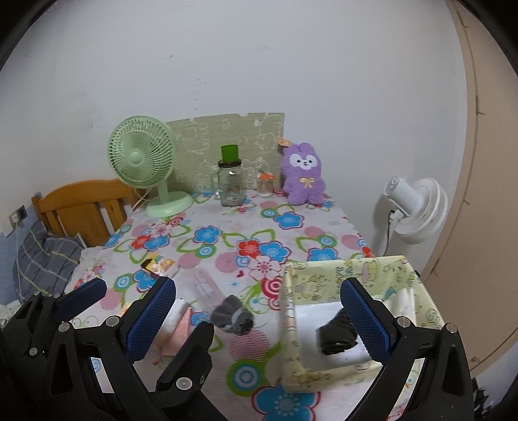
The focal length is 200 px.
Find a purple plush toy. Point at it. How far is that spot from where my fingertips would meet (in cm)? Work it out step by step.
Where the fingertips would meet: pixel (258, 277), depth ≈ 12.9 cm
Purple plush toy: pixel (304, 186), depth ≈ 59.2 cm
Forward = object depth - fingertip depth = 59.2 - 12.9 = 46.3 cm
Right of the fingertips ≈ 14.4 cm
Down from the fingertips ≈ -14.5 cm
Total distance = sqrt(forward^2 + right^2 + down^2) = sqrt(46.3^2 + 14.4^2 + (-14.5)^2) = 50.6 cm
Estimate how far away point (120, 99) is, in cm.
52.1
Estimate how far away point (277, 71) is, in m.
0.528
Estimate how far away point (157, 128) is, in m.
0.424
